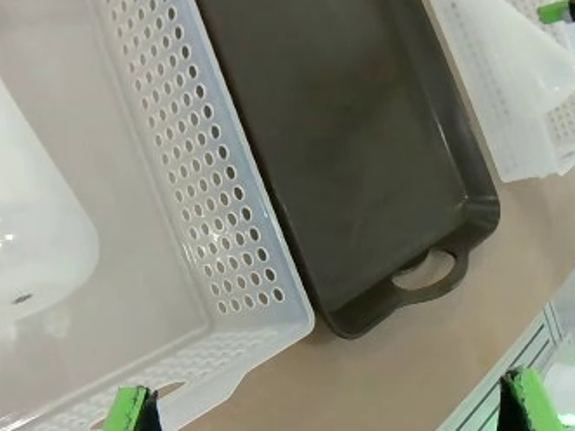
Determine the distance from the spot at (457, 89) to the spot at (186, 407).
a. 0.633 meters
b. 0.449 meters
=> b. 0.449 meters
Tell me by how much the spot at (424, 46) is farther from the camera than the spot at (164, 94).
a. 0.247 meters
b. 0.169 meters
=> a. 0.247 meters
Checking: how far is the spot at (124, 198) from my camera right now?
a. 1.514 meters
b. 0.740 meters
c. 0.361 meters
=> c. 0.361 meters
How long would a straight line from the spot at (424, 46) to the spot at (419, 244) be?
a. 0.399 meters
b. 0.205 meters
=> b. 0.205 meters
